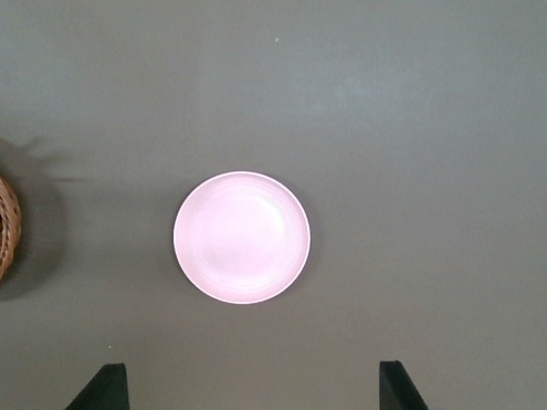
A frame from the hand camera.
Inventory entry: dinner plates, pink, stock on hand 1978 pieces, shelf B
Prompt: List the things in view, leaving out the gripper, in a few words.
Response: Pink plate, part of a woven brown object, grey surface

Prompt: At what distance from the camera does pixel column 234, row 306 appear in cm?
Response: 65.7 centimeters

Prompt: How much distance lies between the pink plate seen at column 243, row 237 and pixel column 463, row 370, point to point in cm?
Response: 41.8 centimeters

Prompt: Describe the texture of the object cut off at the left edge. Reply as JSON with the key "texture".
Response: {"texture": "woven"}

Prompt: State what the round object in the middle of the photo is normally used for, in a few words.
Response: Serving or holding food

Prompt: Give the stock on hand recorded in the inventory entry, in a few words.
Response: 1978 pieces

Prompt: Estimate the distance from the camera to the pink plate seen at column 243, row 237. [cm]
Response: 63.4 centimeters

